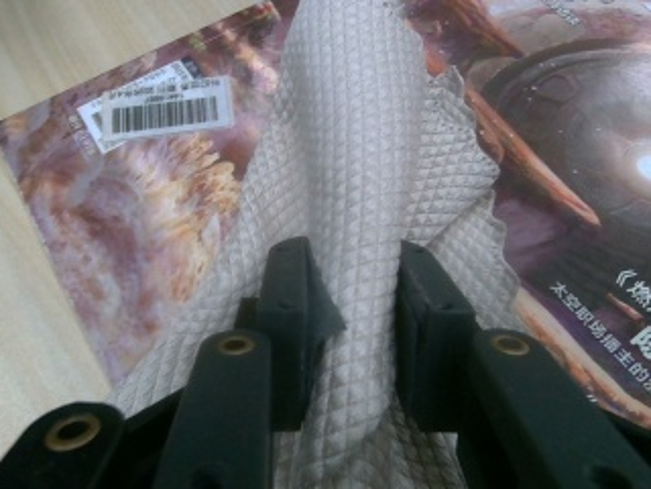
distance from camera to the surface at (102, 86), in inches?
The depth is 5.4 inches.
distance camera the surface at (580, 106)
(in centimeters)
Around 14.2 centimeters.
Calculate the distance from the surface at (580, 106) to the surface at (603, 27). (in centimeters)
roughly 3.8 centimeters
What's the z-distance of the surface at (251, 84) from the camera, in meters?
The camera is 0.140 meters from the surface at (251, 84).
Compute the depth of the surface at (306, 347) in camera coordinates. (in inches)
Its depth is about 2.8 inches.
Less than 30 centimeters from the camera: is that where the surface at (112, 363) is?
yes
